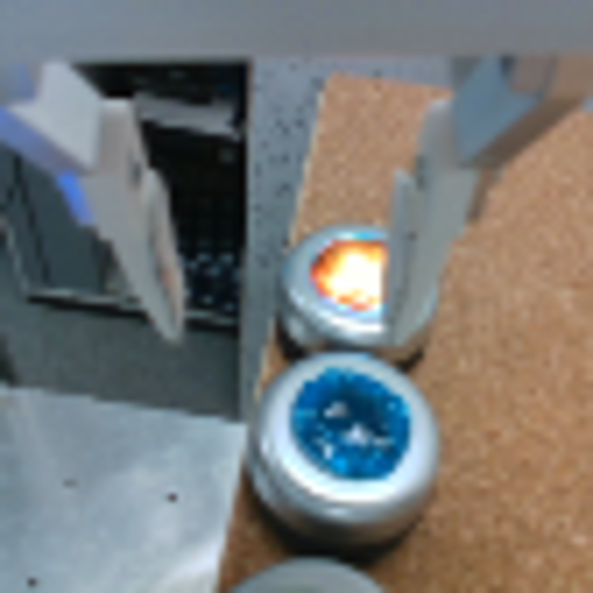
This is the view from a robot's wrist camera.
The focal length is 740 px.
- How far back from the lens is pixel (490,328)? Measure in cm. No need to be exact. Say it as you would aloud.
- Thirty-five centimetres
- Pixel (349,229) further away than the blue button seen at (342,441)?
- Yes
- Report the depth value at pixel (257,151). Measure in cm. No need to be exact. Say it as you would aloud.
- One hundred ten centimetres
- For pixel (243,201) and pixel (554,144), which is farther from the camera?
- Pixel (243,201)
- What's the distance from my viewpoint to pixel (194,307)? Measure in cm. No need to be exact. Say it as you would aloud.
- One hundred sixty-eight centimetres
